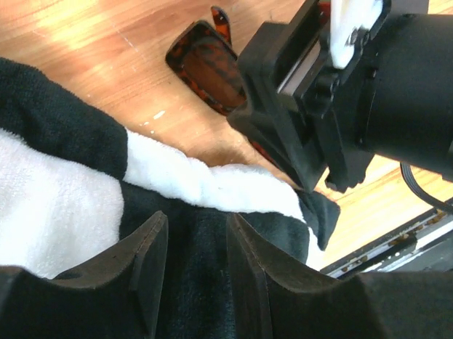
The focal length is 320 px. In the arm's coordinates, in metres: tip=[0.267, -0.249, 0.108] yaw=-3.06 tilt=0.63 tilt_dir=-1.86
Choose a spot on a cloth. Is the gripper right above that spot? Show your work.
Cloth: at (23, 181)
Spot straight below the gripper: (181, 191)
Error right in the image ≈ -0.069 m
Error up in the image ≈ 0.024 m
Image right, in the arm's axes = (cos(yaw), sin(yaw)) = (cos(-3.06), sin(-3.06)) = (-0.997, -0.082)
Image up, in the arm's axes = (-sin(yaw), cos(yaw)) = (0.082, -0.997)
Move = error right * image right + error up * image up = -0.069 * (-0.997, -0.082) + 0.024 * (0.082, -0.997) = (0.071, -0.018) m
New position = tip + move = (0.267, -0.249) + (0.071, -0.018) = (0.338, -0.267) m
Distance to move = sqrt(0.071^2 + (-0.018)^2) = 0.073 m
Lined up (within 0.02 m)? 0.073 >= 0.02, so no
